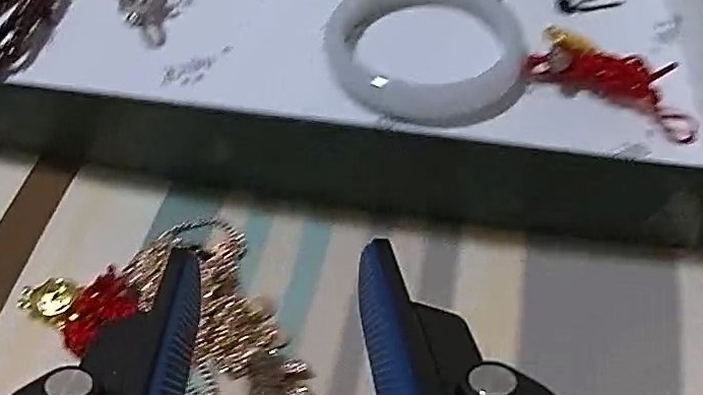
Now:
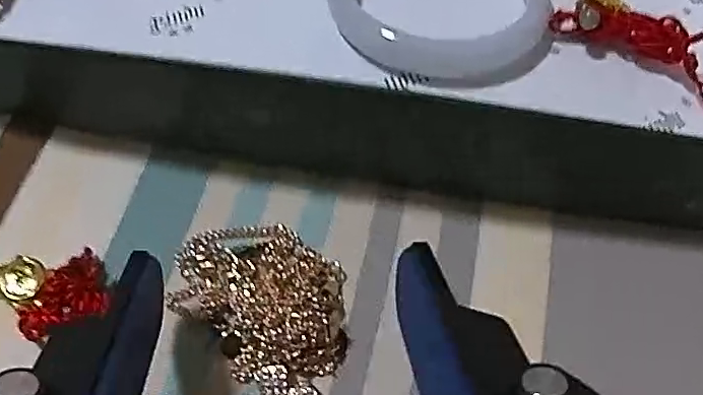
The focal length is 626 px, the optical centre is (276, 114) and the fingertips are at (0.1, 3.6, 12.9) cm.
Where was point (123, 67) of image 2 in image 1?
[142, 111]
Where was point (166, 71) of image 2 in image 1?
[181, 115]
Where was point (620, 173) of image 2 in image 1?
[582, 197]
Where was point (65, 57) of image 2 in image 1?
[89, 102]
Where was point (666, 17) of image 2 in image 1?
[630, 57]
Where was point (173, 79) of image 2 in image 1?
[188, 122]
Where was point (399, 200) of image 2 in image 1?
[388, 226]
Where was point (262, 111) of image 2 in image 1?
[267, 149]
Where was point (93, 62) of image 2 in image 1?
[115, 106]
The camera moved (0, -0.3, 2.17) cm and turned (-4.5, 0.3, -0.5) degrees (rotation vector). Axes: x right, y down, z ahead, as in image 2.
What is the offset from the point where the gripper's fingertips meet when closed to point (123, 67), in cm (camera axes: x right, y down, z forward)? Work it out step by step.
Same point in image 1: (142, 111)
Lens distortion: too large to triangulate
Depth by eye ≈ 14.0 cm
Right of the camera = (x − centre x) × depth ÷ focal length = (123 − 276) × 14.0 ÷ 626 = -3.4 cm
Down from the camera = (y − centre y) × depth ÷ focal length = (67 − 114) × 14.0 ÷ 626 = -1.1 cm
Offset = (right, down, depth) − fingertips = (-3.4, -1.1, 14.0) − (0.1, 3.6, 12.9) = (-3.5, -4.7, 1.1) cm
Between the fingers? no
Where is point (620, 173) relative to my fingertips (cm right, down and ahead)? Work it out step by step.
Same point in image 1: (582, 197)
Lens distortion: too large to triangulate
Depth by eye ≈ 12.2 cm
Right of the camera ≈ 7.5 cm
Down from the camera ≈ 1.3 cm
Offset = (right, down, depth) − fingertips = (7.5, 1.3, 12.2) − (0.1, 3.6, 12.9) = (7.4, -2.3, -0.7) cm
Between the fingers? no
